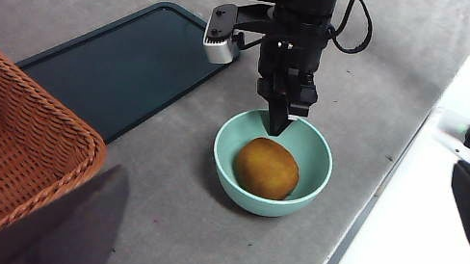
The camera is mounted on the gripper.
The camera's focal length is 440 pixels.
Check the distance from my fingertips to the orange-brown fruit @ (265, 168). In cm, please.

32.1 cm

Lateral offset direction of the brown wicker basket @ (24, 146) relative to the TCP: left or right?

Left

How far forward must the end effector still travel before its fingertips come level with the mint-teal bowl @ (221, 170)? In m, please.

0.252 m

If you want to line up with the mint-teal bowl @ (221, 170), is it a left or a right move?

Left

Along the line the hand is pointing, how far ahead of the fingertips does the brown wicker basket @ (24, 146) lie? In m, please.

0.271 m

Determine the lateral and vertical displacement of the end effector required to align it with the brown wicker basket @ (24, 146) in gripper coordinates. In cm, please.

26.2 cm to the left, 15.0 cm down

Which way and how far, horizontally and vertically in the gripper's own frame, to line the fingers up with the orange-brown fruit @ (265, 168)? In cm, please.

2.8 cm to the left, 17.3 cm down

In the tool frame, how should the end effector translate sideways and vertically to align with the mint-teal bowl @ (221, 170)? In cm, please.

6.8 cm to the left, 16.4 cm down

